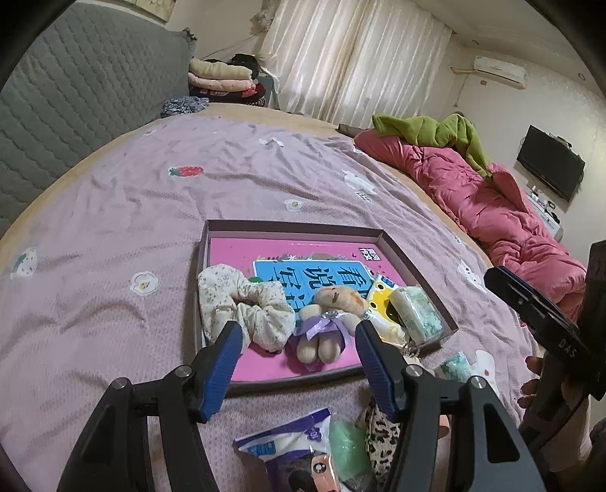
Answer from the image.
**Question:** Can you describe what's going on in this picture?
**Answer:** A shallow box with a pink base sits on a bed covered in a pale mauve sheet, holding a doll, a bunched piece of pale fabric and some small packets. More packets and a leopard-print item lie in front of it, between black and blue gripper fingers. Behind are folded textiles, a pink quilt, pale curtains and a wall-mounted screen.

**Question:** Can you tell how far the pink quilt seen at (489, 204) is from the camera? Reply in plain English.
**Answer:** The depth is 65.6 cm.

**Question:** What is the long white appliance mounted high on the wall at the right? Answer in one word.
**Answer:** Airconditioner

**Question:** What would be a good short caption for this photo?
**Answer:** Robot grippers reach toward a box of soft items and packets on a bed.

